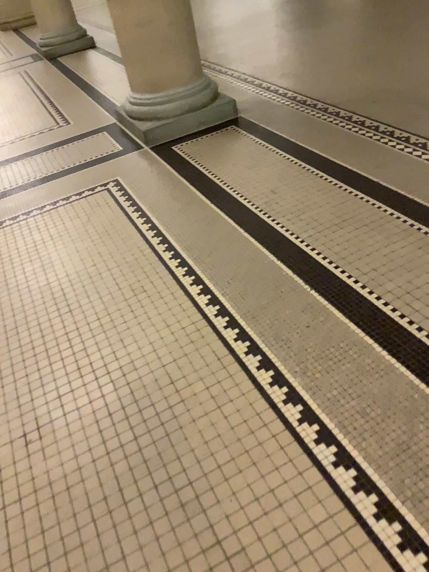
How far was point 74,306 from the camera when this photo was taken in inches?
79.3

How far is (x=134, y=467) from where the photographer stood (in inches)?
53.5

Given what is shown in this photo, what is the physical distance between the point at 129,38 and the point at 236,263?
193cm

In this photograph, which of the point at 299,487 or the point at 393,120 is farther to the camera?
the point at 393,120

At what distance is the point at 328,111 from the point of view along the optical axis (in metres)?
3.28

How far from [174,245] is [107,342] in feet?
2.05

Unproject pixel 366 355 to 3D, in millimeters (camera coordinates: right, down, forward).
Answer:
(491, 242, 1516)

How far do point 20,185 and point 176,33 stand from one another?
1.46 metres

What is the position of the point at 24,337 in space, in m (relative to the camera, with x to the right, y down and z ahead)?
(-0.76, 0.23, 1.91)

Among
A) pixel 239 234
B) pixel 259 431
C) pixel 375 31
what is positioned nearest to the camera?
pixel 259 431

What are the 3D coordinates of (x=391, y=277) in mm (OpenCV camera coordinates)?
(674, -11, 1793)

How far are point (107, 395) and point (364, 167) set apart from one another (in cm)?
179

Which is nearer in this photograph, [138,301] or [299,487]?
[299,487]

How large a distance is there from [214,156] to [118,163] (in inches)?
27.1

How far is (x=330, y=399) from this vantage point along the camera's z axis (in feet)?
4.64

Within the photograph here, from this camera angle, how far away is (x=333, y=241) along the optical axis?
6.73 feet

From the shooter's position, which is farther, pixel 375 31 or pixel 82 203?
pixel 375 31

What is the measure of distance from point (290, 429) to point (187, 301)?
0.72 metres

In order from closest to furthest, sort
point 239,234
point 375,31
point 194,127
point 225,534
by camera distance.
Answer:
point 225,534 → point 239,234 → point 194,127 → point 375,31

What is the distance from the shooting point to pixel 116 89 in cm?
477

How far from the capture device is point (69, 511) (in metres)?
1.29

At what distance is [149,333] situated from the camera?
5.91 feet

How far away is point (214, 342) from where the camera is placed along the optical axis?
1.70m
